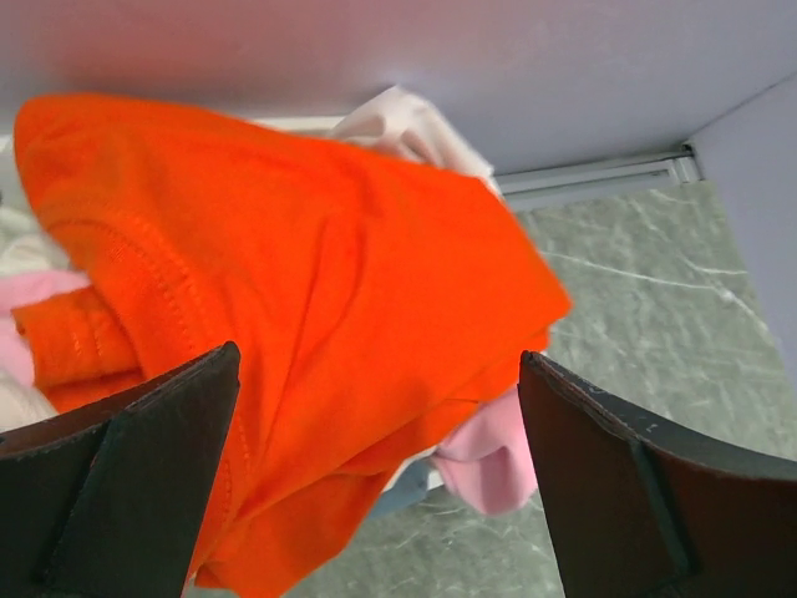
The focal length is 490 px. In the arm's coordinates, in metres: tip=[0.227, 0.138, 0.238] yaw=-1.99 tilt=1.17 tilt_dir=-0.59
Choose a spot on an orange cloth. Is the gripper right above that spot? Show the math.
Orange cloth: at (380, 293)
Going straight down, the gripper lands at: (329, 378)
Error right in the picture ≈ 0.021 m
Error up in the picture ≈ 0.040 m
Picture right, in the arm's axes = (cos(yaw), sin(yaw)) = (cos(-1.99), sin(-1.99)) = (-0.407, -0.913)
Picture up, in the arm's axes = (-sin(yaw), cos(yaw)) = (0.913, -0.407)
Move = error right × picture right + error up × picture up = 0.021 × (-0.407, -0.913) + 0.040 × (0.913, -0.407) = (0.028, -0.035) m
New position = tip + move = (0.227, 0.138) + (0.028, -0.035) = (0.255, 0.103) m
Distance to move = √(0.028² + (-0.035)²) = 0.045 m
Lined up (within 0.02 m)? 0.045 ≥ 0.02, so no
